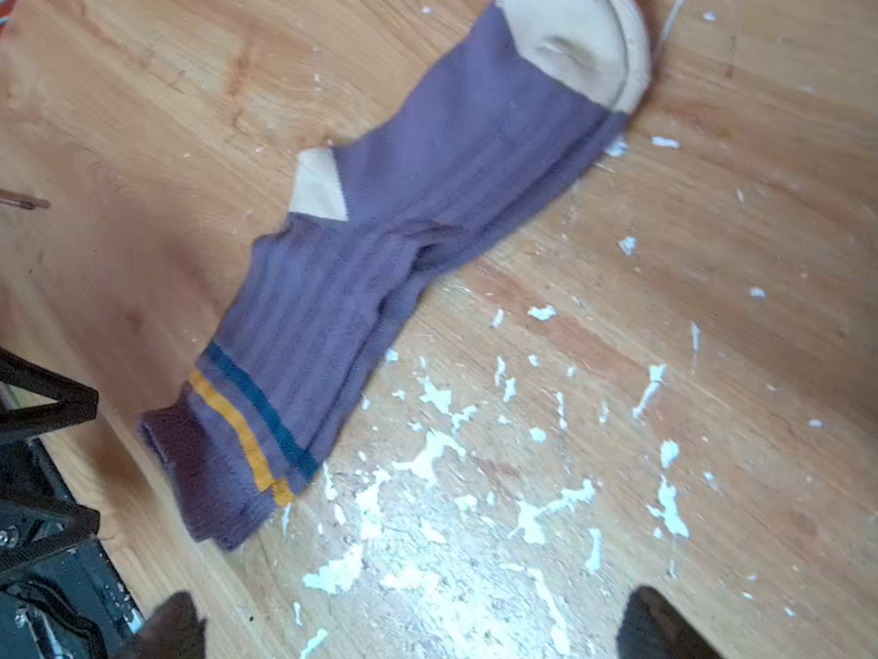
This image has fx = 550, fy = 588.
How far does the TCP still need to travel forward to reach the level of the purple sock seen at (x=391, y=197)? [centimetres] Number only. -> 20.9
